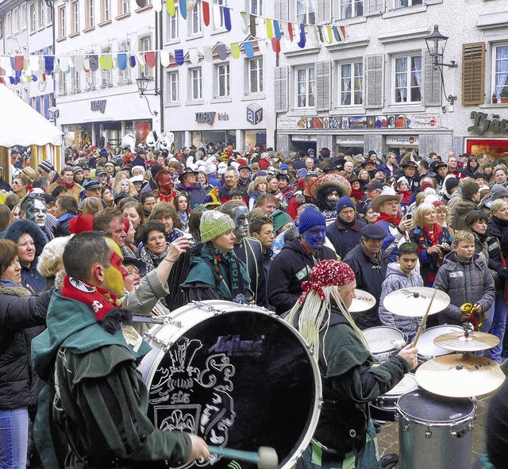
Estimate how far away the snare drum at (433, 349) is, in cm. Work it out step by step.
Edge pixels: (416, 345), (461, 331)
Real span ~ 33.8 cm
Apparent span = sqrt((461 - 416)**2 + (345 - 331)**2) = 47 px
Focal length ~ 680 px
Depth = focal length * real span / apparent span = 680 * 33.8 / 47 = 489.0 cm
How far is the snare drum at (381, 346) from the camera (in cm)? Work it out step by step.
Edge pixels: (369, 348), (404, 334)
Real span ~ 25.8 cm
Apparent span = sqrt((404 - 369)**2 + (348 - 334)**2) = 38 px
Depth = focal length * real span / apparent span = 680 * 25.8 / 38 = 461.7 cm
